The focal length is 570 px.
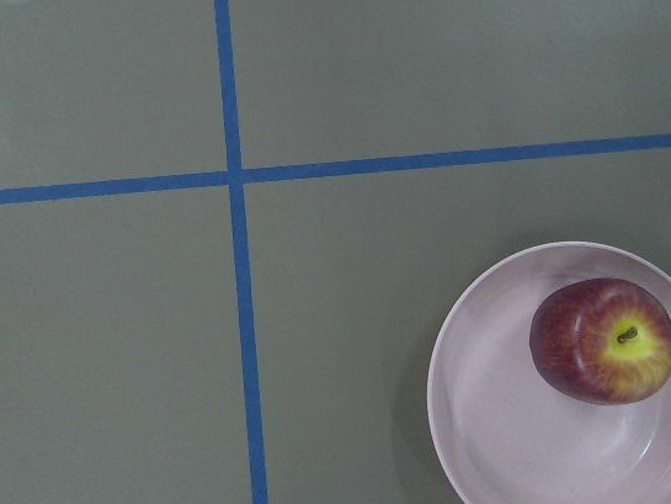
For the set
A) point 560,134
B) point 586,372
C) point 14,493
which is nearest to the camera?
point 586,372

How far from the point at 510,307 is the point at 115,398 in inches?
10.63

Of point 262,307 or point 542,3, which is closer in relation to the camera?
point 262,307

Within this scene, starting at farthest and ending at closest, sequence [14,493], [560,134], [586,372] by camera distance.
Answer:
[560,134] > [14,493] > [586,372]

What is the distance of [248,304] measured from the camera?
0.387 m

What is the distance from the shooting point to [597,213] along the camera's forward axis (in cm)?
40.5

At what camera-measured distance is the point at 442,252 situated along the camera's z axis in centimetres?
39.7

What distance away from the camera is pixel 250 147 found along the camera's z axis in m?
0.399

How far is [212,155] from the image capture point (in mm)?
396

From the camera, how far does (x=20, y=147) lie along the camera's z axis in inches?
15.39

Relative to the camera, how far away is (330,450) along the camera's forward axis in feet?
1.241

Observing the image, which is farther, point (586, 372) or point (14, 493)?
point (14, 493)

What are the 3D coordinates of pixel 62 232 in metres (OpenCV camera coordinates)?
(-0.184, -0.013, 0.386)

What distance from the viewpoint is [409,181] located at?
401 millimetres

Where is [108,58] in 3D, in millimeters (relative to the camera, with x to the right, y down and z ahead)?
(-159, -135, 401)

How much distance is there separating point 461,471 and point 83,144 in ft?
1.092

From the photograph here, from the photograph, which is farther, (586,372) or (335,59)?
(335,59)

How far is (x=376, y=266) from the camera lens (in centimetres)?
39.3

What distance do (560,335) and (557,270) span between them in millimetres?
59

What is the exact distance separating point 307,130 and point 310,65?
47mm

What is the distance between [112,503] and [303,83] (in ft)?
1.013

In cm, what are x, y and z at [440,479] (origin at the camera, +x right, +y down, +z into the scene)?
(6.9, 15.1, 37.9)

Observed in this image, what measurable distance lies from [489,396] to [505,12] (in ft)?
0.902
